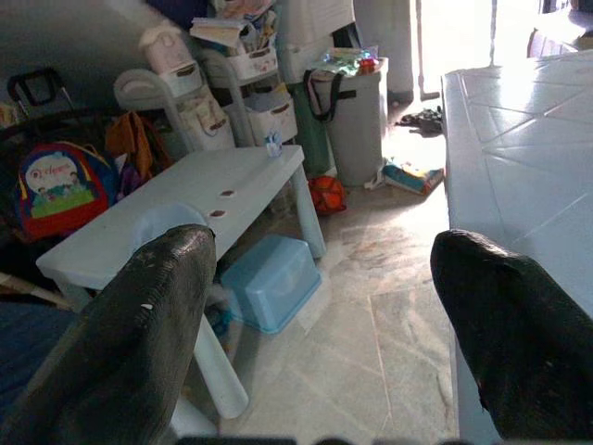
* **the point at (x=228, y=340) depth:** 112.4 cm.
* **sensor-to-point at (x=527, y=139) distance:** 35.0 cm.
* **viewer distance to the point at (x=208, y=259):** 9.9 cm.
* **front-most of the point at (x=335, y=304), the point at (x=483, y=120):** The point at (x=483, y=120).
